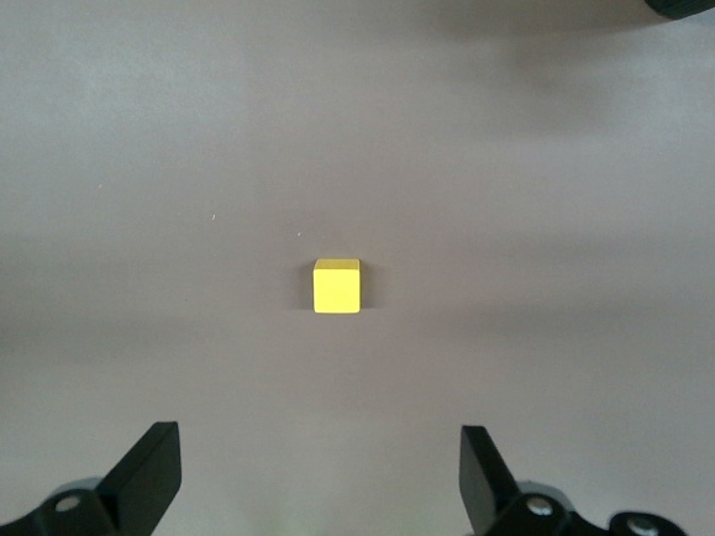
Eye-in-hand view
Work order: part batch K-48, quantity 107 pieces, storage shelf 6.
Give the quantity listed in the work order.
107 pieces
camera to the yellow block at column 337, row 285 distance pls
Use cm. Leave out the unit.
51.2
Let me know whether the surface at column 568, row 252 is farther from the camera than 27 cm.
yes
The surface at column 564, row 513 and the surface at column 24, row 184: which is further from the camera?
surface at column 24, row 184
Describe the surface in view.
A plain, smooth grey surface
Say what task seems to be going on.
A gripper seems to be positioned to pick up a small yellow block.
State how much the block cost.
Can't tell from the photo
